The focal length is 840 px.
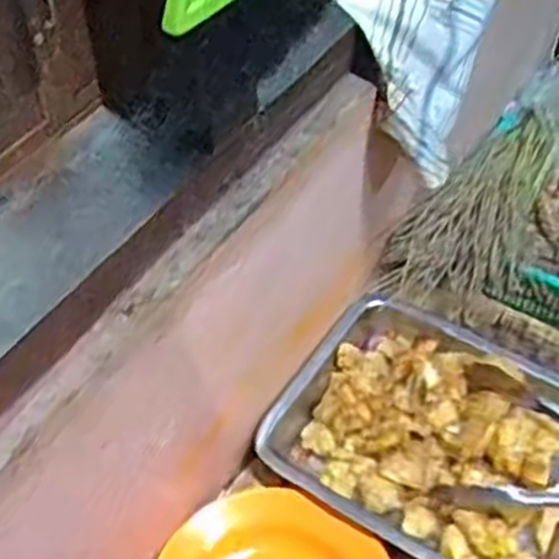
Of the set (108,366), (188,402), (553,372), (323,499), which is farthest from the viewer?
(553,372)

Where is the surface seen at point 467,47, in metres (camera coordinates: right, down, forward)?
(0.170, -0.211, 0.761)

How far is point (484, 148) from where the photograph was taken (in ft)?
3.522

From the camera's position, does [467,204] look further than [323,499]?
Yes

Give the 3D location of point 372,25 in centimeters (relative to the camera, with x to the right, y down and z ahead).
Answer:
(7.8, -21.3, 69.7)

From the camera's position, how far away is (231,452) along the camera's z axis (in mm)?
836

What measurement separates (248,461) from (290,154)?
13.18 inches

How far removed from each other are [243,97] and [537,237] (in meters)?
0.610

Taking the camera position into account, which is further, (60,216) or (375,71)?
(375,71)

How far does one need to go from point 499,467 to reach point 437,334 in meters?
0.152

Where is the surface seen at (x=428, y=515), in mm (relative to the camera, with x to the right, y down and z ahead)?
(135, 214, 785)

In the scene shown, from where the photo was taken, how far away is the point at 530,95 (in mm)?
1136

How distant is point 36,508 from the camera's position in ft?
1.764

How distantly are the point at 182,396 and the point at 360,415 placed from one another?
0.235 m

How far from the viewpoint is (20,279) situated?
49.8 cm

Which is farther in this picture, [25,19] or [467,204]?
[467,204]

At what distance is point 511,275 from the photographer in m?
0.967

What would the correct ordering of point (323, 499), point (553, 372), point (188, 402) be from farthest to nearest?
point (553, 372) → point (323, 499) → point (188, 402)

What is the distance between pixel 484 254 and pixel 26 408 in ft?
1.996

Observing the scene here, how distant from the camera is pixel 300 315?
0.910 m

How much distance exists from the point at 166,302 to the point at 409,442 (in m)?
0.365

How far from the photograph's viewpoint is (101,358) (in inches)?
20.62

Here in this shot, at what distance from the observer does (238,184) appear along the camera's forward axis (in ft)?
2.040
